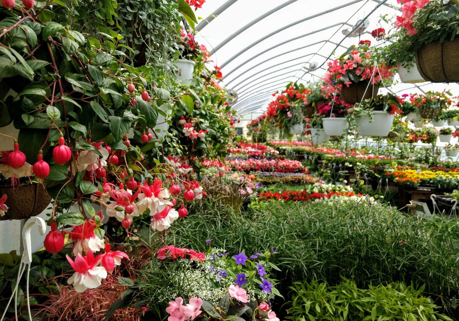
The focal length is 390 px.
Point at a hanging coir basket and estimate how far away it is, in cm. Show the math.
Pixel: (358, 92)
Endpoints: (339, 95), (378, 88)
Size in pixels = √((378 - 339)² + (95 - 88)²) = 40 px
Actual size ≈ 29.5 cm
Depth = focal length × actual size / size in pixels = 390 × 29.5 / 40 = 287.6 cm
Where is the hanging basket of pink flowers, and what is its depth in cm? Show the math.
Pixel: (356, 74)
Endpoints: (323, 88), (383, 62)
Size in pixels = √((383 - 323)² + (88 - 62)²) = 65 px
Actual size ≈ 47.4 cm
Depth = focal length × actual size / size in pixels = 390 × 47.4 / 65 = 284.4 cm
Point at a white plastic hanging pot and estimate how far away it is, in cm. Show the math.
Pixel: (376, 124)
Endpoints: (357, 128), (393, 120)
Size in pixels = √((393 - 357)² + (128 - 120)²) = 37 px
Actual size ≈ 26.6 cm
Depth = focal length × actual size / size in pixels = 390 × 26.6 / 37 = 280.4 cm
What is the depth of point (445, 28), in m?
1.834
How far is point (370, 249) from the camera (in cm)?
204.0
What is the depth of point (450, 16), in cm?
179.7
